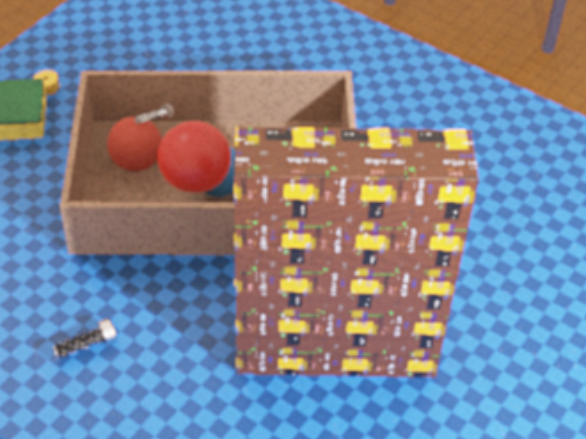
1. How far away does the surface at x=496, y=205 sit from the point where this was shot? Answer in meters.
1.23 meters
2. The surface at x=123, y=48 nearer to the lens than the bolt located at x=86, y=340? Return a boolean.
false
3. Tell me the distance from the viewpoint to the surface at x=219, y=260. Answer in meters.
1.17 meters
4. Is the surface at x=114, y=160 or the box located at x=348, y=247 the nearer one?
the box located at x=348, y=247
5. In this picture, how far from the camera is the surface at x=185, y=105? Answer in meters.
1.28 meters
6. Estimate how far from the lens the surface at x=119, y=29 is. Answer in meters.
1.40 meters
